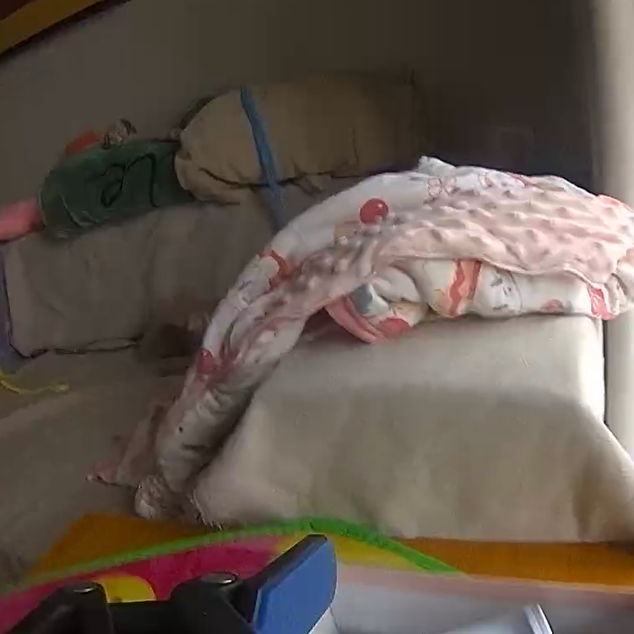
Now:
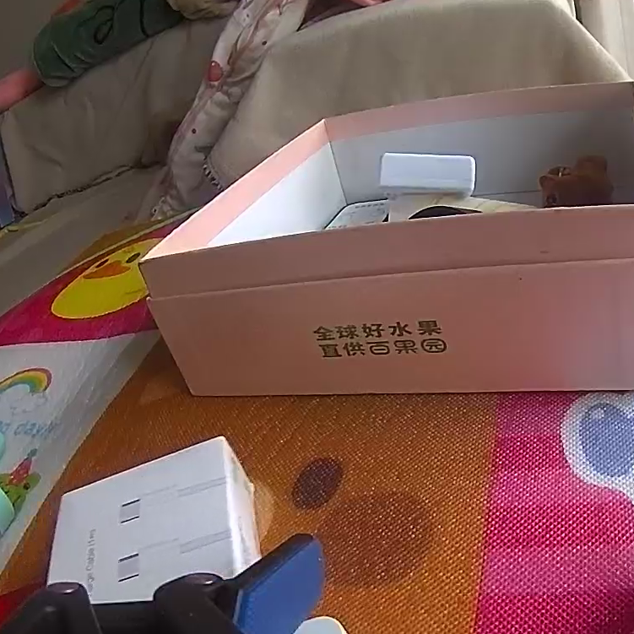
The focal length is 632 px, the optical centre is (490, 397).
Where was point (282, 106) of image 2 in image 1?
[274, 456]
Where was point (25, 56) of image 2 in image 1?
[35, 190]
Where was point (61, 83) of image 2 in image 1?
[66, 236]
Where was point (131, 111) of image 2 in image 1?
[134, 283]
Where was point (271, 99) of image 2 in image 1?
[262, 445]
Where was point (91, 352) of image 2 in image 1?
out of view
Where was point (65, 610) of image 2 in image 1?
on the gripper
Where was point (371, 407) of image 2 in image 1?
out of view
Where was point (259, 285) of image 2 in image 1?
out of view
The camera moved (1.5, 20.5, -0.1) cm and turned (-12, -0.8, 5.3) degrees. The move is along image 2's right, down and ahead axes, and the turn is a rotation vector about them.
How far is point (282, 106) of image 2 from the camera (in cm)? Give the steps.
In image 1: (274, 456)
Lens distortion: too large to triangulate
Estimated depth ≈ 46.4 cm
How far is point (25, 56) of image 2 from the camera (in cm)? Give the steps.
In image 1: (35, 190)
Lens distortion: too large to triangulate
Estimated depth ≈ 113.2 cm
